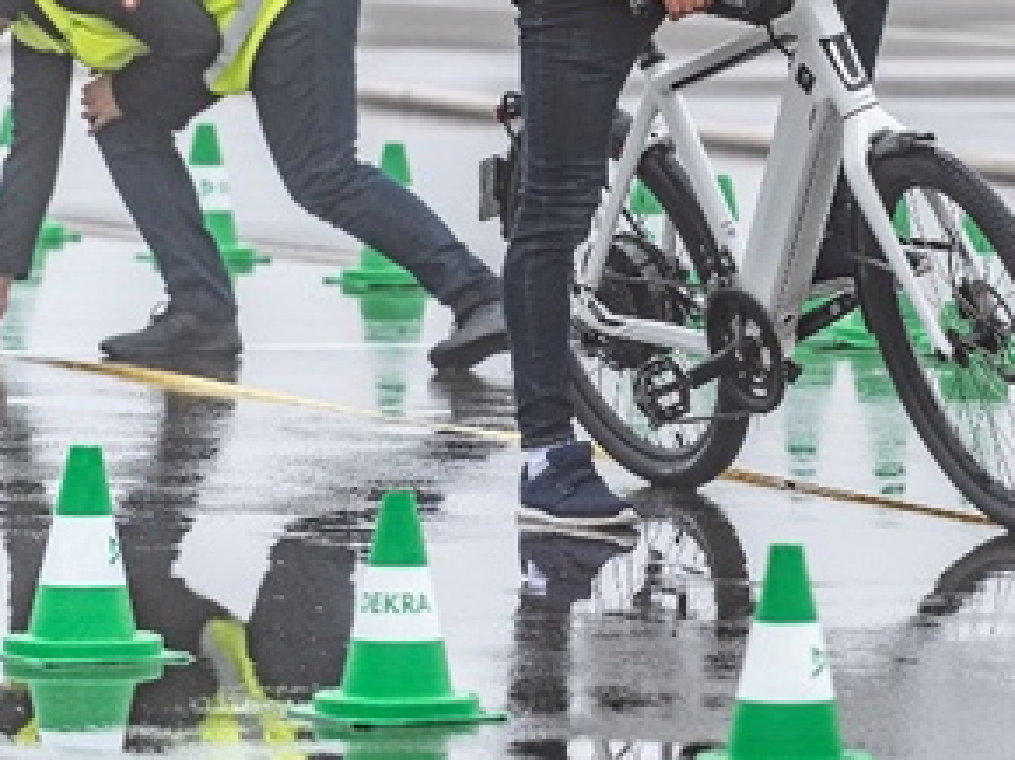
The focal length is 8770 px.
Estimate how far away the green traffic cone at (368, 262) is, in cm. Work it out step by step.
Endpoints: (385, 141), (392, 294)
Physical span ≈ 37.5 cm
Span in the image = √((392 - 385)² + (294 - 141)²) = 153 px
Distance = focal length × physical span / span in the image = 8770 × 37.5 / 153 = 2149.5 cm
